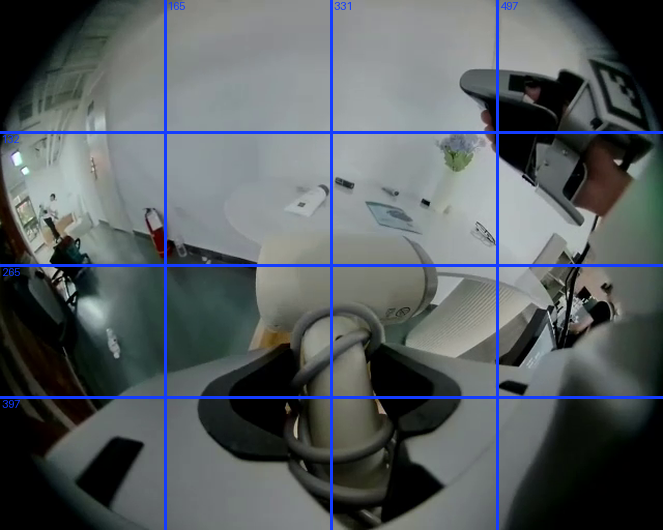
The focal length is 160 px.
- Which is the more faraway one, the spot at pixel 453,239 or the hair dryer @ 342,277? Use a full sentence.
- Between the spot at pixel 453,239 and the hair dryer @ 342,277, the greater distance from the camera belongs to the spot at pixel 453,239.
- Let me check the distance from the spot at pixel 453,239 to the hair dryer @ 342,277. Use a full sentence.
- A string stretched from the spot at pixel 453,239 to the hair dryer @ 342,277 would measure 42.3 cm.
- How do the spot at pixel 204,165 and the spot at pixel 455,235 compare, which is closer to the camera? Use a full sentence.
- Between the spot at pixel 204,165 and the spot at pixel 455,235, the one that comes first in depth is the spot at pixel 455,235.
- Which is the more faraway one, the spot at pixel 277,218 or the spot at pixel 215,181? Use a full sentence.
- In this photo, of the spot at pixel 277,218 and the spot at pixel 215,181, the more distant one is the spot at pixel 215,181.
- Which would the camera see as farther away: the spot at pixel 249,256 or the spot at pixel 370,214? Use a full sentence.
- Measured from the camera, the farther of the spot at pixel 249,256 and the spot at pixel 370,214 is the spot at pixel 249,256.
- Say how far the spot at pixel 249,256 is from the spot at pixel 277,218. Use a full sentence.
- A straight line from the spot at pixel 249,256 to the spot at pixel 277,218 would be 94.5 cm long.
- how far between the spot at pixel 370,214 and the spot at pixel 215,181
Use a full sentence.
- A string stretched from the spot at pixel 370,214 to the spot at pixel 215,181 would measure 91.7 cm.
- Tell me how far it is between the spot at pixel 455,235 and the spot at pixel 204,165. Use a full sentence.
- The spot at pixel 204,165 lies at a distance from the spot at pixel 455,235 of about 122.4 cm.
